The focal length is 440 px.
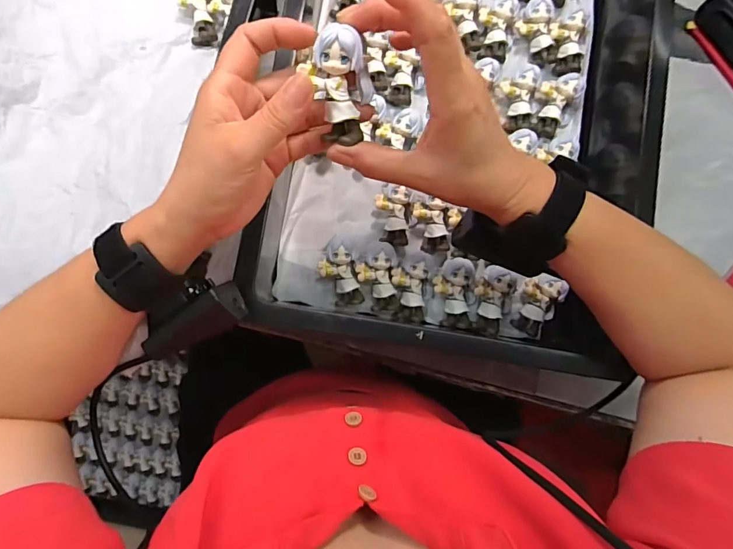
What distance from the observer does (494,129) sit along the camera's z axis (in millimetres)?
258

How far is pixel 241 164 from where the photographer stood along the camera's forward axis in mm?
227

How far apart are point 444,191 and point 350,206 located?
0.154 meters

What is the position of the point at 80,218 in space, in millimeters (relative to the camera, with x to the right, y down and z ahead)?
(-239, -47, 352)

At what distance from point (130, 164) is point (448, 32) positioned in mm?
275

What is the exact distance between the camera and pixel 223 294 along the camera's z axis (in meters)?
0.274

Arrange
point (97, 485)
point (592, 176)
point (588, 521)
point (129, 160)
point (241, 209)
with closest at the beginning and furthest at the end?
1. point (588, 521)
2. point (241, 209)
3. point (129, 160)
4. point (592, 176)
5. point (97, 485)

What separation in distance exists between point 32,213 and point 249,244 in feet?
0.657

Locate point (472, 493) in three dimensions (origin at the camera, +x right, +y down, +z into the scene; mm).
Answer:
(57, 119, 242)

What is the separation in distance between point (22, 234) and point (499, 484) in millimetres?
395

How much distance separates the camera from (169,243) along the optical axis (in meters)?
0.239

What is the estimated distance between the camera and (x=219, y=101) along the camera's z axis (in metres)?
0.227

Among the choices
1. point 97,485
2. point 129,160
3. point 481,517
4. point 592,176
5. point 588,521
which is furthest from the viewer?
point 97,485

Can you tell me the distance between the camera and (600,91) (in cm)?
43.6

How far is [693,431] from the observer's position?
284 mm

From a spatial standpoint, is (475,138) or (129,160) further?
(129,160)

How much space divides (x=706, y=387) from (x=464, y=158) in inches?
8.25

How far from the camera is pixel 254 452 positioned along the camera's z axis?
263 mm

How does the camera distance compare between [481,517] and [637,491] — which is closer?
[481,517]

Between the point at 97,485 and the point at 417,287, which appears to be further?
the point at 97,485

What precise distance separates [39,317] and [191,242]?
0.099m

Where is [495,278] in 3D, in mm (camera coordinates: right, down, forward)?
(113, 4, 396)

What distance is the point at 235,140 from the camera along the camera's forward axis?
0.726ft
